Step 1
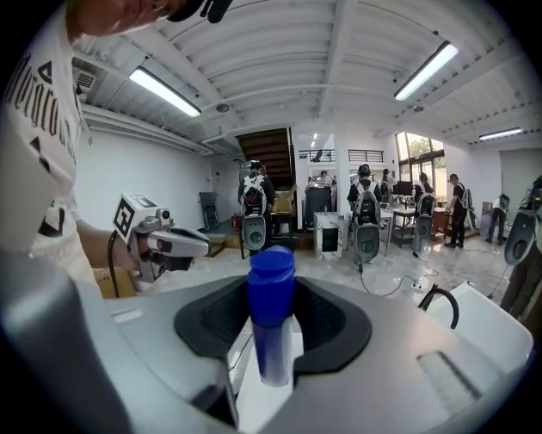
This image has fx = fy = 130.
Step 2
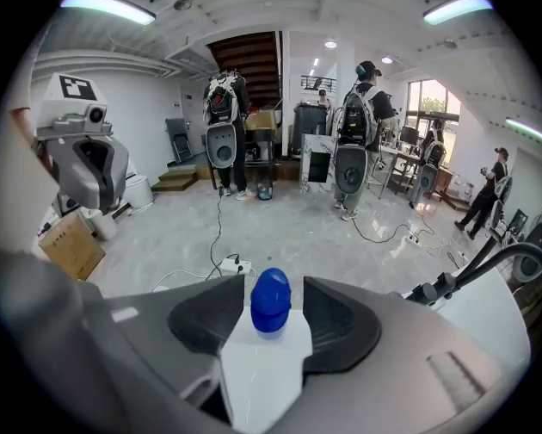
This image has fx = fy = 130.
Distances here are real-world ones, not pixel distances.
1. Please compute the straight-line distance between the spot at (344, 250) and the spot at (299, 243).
1.4 feet
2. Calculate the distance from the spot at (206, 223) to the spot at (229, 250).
1.6 feet
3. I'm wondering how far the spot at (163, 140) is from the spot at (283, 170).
9.5 feet
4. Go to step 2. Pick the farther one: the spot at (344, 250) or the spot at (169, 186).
the spot at (169, 186)
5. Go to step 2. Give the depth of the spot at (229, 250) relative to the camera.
3.5 feet
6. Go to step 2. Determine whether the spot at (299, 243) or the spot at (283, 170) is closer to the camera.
the spot at (299, 243)
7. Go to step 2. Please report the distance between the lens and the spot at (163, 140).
7.4 feet
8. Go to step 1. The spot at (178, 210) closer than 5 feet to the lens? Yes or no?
no
